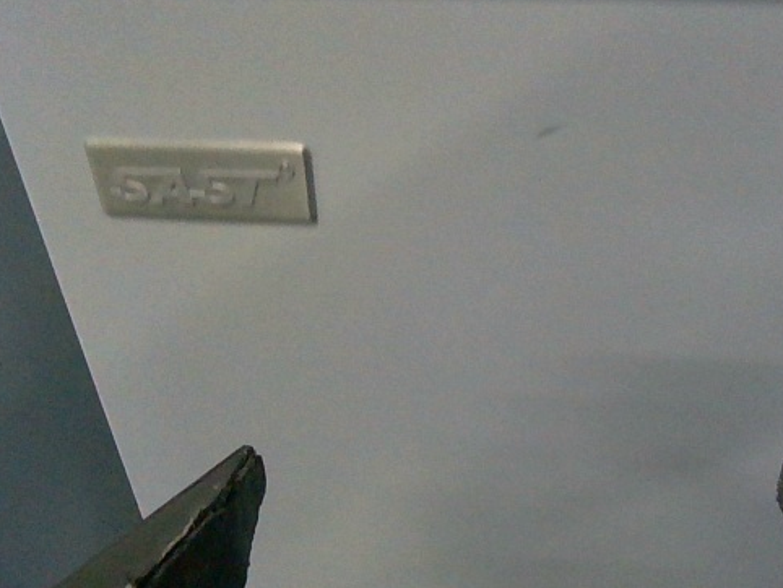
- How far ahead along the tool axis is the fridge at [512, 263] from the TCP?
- roughly 12.3 centimetres
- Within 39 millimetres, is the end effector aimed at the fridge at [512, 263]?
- yes
